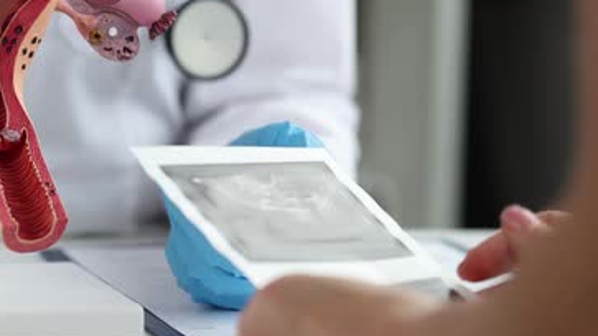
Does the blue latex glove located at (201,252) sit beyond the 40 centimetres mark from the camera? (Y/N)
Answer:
Y
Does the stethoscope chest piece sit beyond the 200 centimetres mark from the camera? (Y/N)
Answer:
N
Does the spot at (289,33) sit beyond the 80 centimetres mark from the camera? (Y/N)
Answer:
Y
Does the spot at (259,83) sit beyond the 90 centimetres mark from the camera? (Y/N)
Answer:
Y
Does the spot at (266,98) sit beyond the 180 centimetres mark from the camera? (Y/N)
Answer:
N
